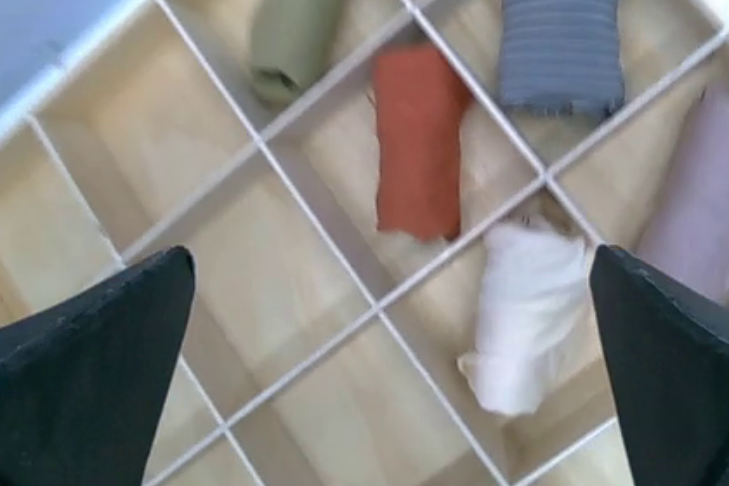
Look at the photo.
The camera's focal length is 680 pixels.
If the camera pans right, will the tray near column 73, row 226 drift toward the middle of the frame?
No.
If this image were split down the middle into two tiles, which tile would hold the part of the tray near column 73, row 226, right or left?
Left.
